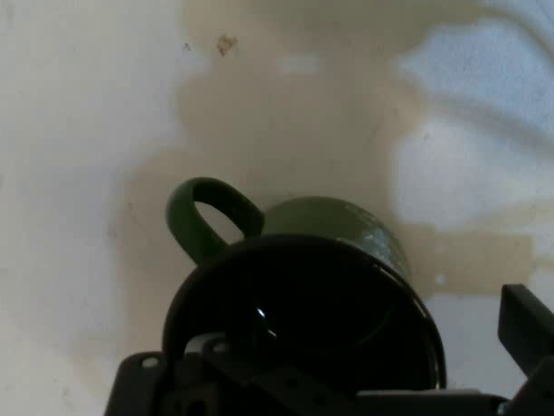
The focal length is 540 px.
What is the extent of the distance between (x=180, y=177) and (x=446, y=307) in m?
0.131

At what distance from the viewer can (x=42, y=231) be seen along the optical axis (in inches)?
10.48

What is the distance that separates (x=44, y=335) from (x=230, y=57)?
171 mm

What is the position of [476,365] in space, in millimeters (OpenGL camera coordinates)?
(89, -70, -246)

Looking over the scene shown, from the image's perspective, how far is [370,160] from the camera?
0.230 metres

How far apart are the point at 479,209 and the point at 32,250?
209 millimetres

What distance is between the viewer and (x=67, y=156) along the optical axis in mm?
253

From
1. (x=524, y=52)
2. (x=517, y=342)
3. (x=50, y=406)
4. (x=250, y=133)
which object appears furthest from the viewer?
(x=50, y=406)

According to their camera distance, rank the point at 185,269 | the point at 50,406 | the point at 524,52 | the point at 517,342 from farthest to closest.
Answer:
the point at 50,406, the point at 185,269, the point at 524,52, the point at 517,342

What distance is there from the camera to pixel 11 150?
25.8cm

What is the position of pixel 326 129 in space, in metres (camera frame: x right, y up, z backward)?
(0.021, 0.033, -0.229)

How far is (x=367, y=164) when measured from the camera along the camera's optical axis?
0.230 m

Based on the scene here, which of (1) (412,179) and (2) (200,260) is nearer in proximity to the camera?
(2) (200,260)

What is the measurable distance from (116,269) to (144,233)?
2.4 cm

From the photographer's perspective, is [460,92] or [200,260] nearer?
[200,260]

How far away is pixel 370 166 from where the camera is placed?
0.756ft

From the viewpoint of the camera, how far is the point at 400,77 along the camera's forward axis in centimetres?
21.9

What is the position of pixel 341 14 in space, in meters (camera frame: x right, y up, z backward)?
(0.025, 0.076, -0.217)

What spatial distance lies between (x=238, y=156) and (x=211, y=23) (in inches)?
2.21

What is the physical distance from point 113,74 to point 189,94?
0.035 meters

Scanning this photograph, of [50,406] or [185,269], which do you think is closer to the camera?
[185,269]

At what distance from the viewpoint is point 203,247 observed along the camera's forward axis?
0.592 ft

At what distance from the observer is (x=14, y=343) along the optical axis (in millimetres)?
286
